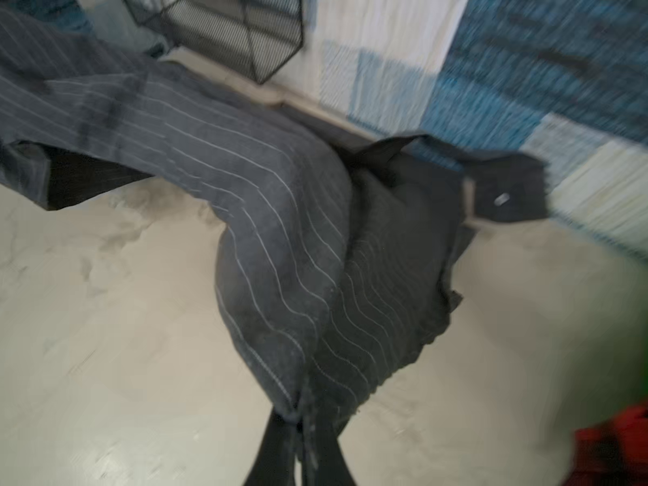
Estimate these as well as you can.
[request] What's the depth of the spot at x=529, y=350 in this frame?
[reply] About 33.4 centimetres
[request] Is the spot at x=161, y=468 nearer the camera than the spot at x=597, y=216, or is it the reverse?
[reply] The spot at x=161, y=468
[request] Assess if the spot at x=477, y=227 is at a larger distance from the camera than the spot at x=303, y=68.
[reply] No
